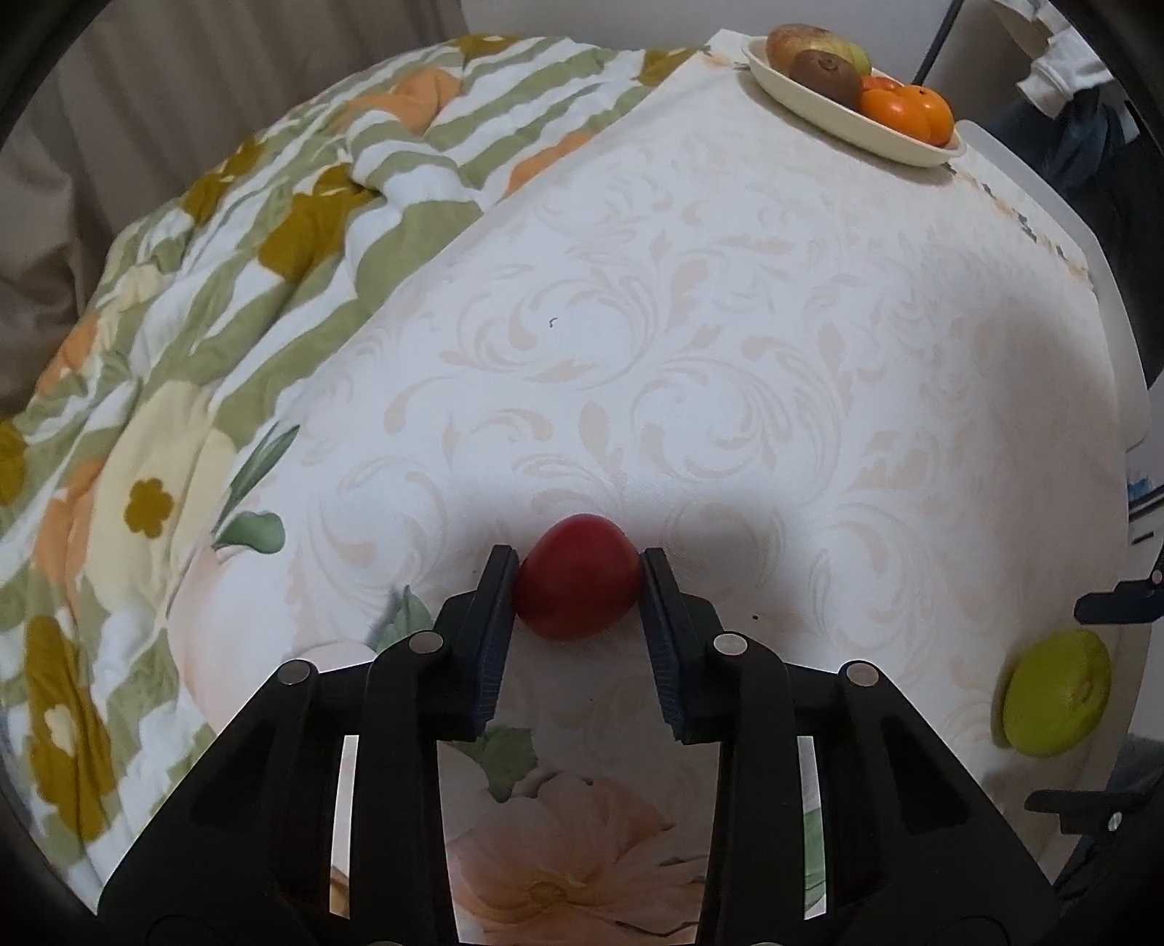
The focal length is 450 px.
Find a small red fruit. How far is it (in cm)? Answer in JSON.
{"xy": [580, 579], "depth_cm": 10.4}
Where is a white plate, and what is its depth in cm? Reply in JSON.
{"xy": [850, 126], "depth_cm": 19.6}
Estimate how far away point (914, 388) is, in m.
0.148
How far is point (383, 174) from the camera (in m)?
0.392
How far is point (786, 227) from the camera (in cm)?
18.2
